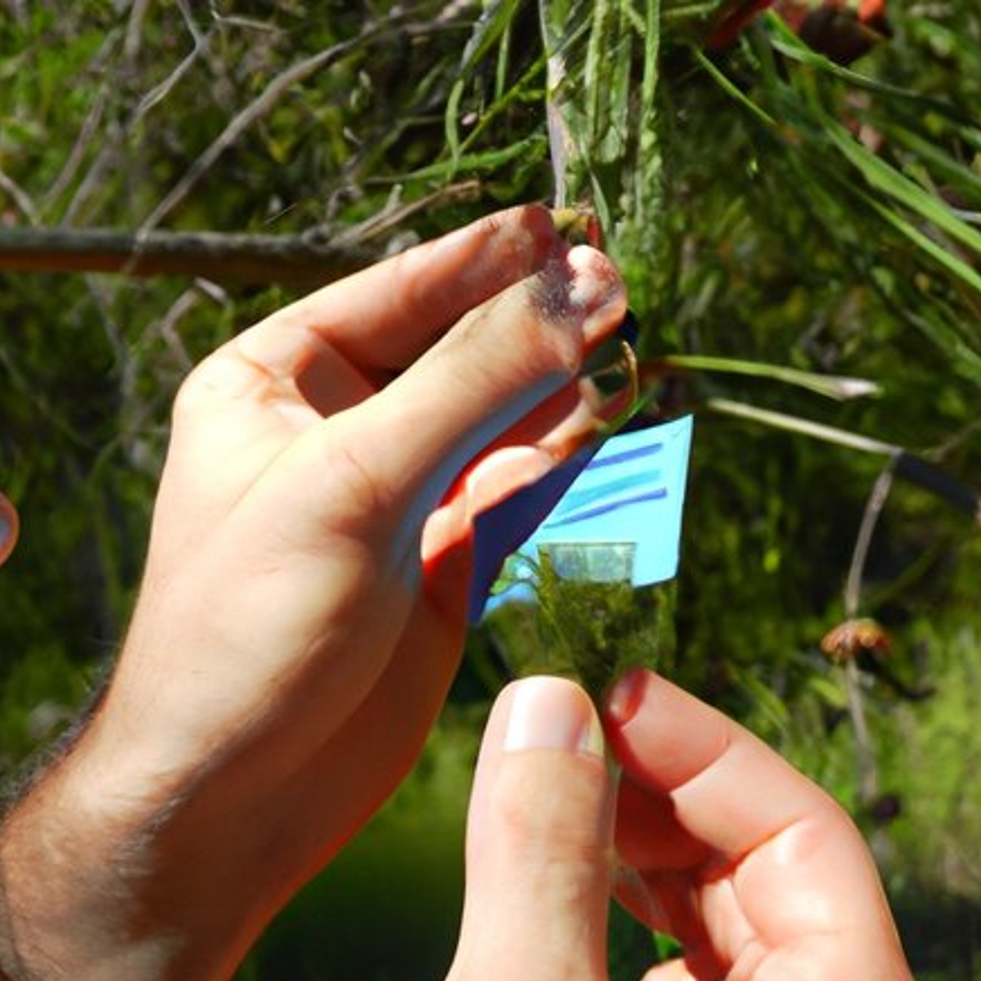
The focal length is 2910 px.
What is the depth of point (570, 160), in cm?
63.8
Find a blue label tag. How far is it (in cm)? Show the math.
Position in the image: (595, 516)
Endpoints: (473, 574), (687, 469)
Span in pixels = √((687 - 473)² + (574 - 469)²) = 238 px
Actual span ≈ 4.6 cm
Distance from the camera = focal length × actual span / span in pixels = 2910 × 4.6 / 238 = 56.2 cm
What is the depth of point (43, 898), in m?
0.646
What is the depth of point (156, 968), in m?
0.628
